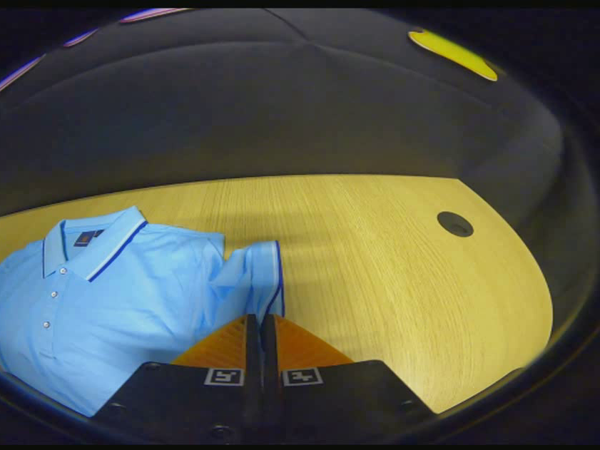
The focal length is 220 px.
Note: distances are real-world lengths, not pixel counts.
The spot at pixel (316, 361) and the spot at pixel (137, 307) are 15.5 centimeters apart.
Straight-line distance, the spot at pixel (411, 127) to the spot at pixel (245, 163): 26.5 centimeters.
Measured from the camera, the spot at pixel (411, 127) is 25.4 centimeters away.
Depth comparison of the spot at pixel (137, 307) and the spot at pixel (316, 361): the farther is the spot at pixel (137, 307).
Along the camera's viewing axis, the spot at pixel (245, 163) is 28.4 centimeters out.
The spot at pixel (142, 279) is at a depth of 15.1 centimeters.
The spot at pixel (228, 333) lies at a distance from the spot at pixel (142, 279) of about 11.6 centimeters.
